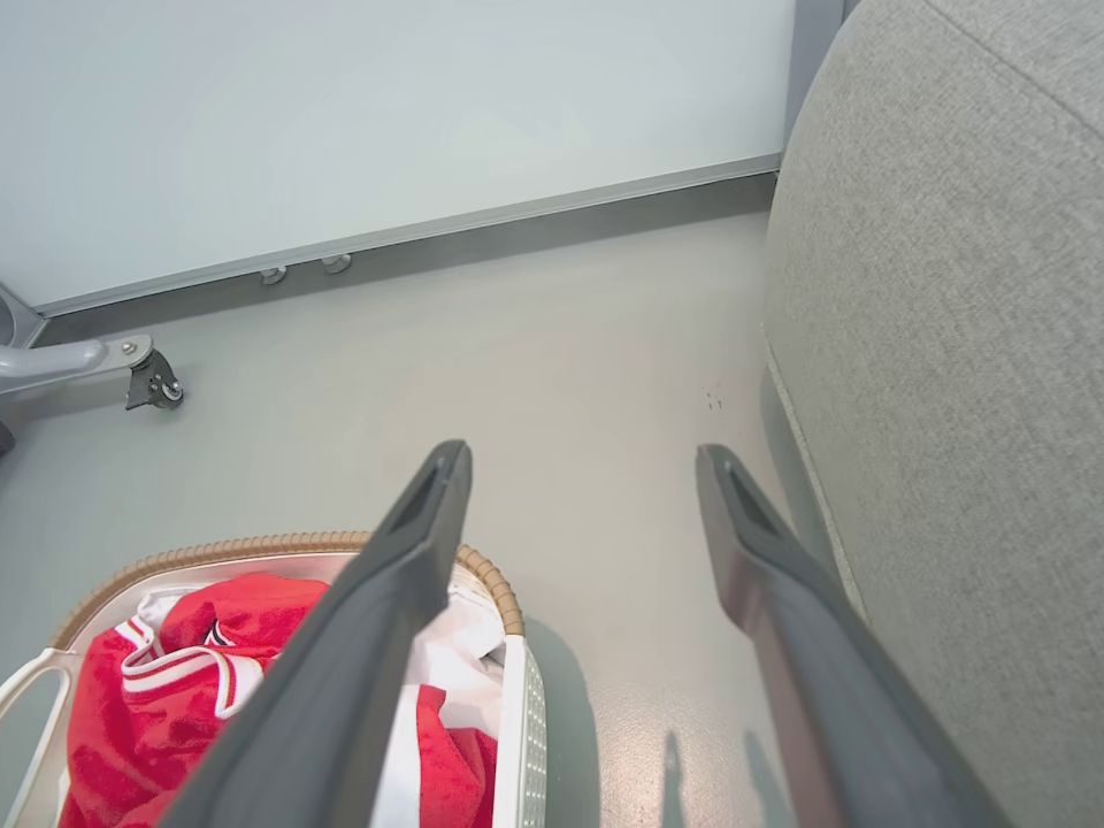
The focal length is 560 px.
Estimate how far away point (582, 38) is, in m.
0.51
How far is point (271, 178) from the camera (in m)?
0.61
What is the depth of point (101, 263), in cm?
69.1
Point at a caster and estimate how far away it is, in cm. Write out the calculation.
Location: (150, 385)
Edges: (153, 350), (155, 406)
Apparent span = √((155 − 153)² + (406 − 350)²) = 56 px
True span ≈ 6.8 cm
Distance = focal length × true span ÷ apparent span = 560 × 6.8 ÷ 56 = 68.0 cm
